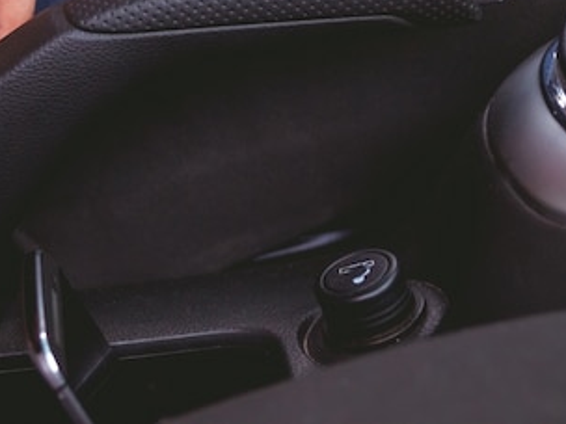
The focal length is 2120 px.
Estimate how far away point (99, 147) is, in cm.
72.2
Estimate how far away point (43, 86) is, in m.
0.65
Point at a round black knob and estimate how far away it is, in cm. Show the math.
Pixel: (365, 300)
Edge pixels: (324, 335), (401, 272)
Size in pixels = √((401 - 324)² + (335 - 272)²) = 99 px
Physical size ≈ 3.0 cm
Distance = focal length × physical size / size in pixels = 2120 × 3.0 / 99 = 64.2 cm
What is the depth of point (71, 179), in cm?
72.9
